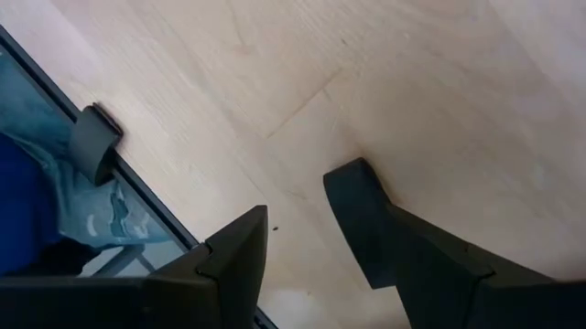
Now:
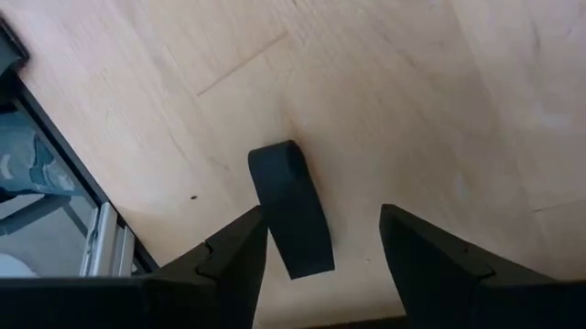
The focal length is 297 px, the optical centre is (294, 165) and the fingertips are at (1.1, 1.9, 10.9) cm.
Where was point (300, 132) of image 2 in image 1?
[366, 150]
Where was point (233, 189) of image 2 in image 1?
[312, 215]
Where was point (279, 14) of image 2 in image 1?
[332, 55]
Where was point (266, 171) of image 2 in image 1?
[342, 189]
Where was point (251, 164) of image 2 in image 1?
[326, 186]
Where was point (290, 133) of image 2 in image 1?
[357, 153]
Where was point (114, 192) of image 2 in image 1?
[201, 235]
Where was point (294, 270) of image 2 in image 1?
[374, 281]
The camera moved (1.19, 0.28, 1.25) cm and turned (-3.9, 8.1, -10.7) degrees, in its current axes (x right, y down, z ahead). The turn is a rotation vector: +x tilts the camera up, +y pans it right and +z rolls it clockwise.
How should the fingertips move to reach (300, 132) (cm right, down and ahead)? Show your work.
Match in image 1: (366, 150)
Lens distortion: small
Without the rotation = (366, 150) rotated by (3.9, -8.1, 10.7) degrees = (327, 140)
Disparity in x = 327 − 300 = 27 px
Pixels from centre = 327 − 294 = 33 px
Depth = (focal length × move right − pixels from centre × move ahead) / disparity = (297 × 1.19 − 33 × 1.25) / 27 = (353.43 − 41.25) / 27 = 312.18 / 27 = 11.6 cm
Right of the camera = (x − centre x) × depth / focal length = (300 − 294) × 11.6 / 297 = 0.2 cm
Down from the camera = (y − centre y) × depth / focal length = (132 − 165) × 11.6 / 297 = -1.3 cm
Offset = (right, down, depth) − fingertips = (0.2, -1.3, 11.6) − (1.1, 1.9, 10.9) = (-0.9, -3.2, 0.7) cm
Between the fingers? no
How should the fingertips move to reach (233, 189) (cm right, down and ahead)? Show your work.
Match in image 1: (312, 215)
Lens distortion: small
Without the rotation = (312, 215) rotated by (3.9, -8.1, 10.7) degrees = (263, 193)
Disparity in x = 263 − 233 = 30 px
Pixels from centre = 263 − 294 = -31 px
Depth = (focal length × move right − pixels from centre × move ahead) / disparity = (297 × 1.19 − (-31) × 1.25) / 30 = (353.43 − (-38.75)) / 30 = 392.18 / 30 = 13.1 cm
Right of the camera = (x − centre x) × depth / focal length = (233 − 294) × 13.1 / 297 = -2.7 cm
Down from the camera = (y − centre y) × depth / focal length = (189 − 165) × 13.1 / 297 = 1.1 cm
Offset = (right, down, depth) − fingertips = (-2.7, 1.1, 13.1) − (1.1, 1.9, 10.9) = (-3.8, -0.8, 2.2) cm
Between the fingers? no
